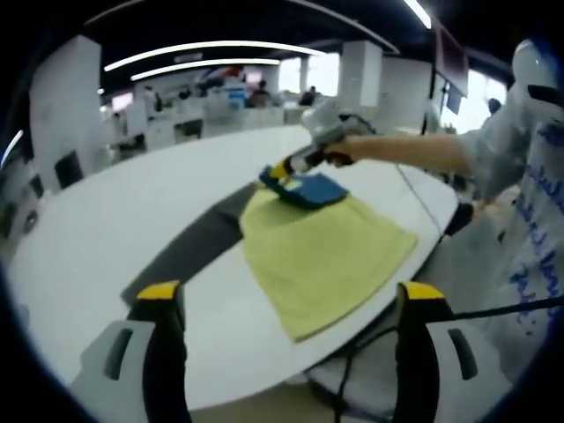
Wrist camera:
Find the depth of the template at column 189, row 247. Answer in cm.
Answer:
Around 34.6 cm.
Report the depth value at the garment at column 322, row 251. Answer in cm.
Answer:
Roughly 35.9 cm.
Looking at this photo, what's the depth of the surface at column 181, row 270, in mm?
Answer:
297 mm, roughly.
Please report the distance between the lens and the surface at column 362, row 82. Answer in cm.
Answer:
The camera is 338.6 cm from the surface at column 362, row 82.
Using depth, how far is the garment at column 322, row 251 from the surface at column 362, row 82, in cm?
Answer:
Estimated: 452.8 cm.
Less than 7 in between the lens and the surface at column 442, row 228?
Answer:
no
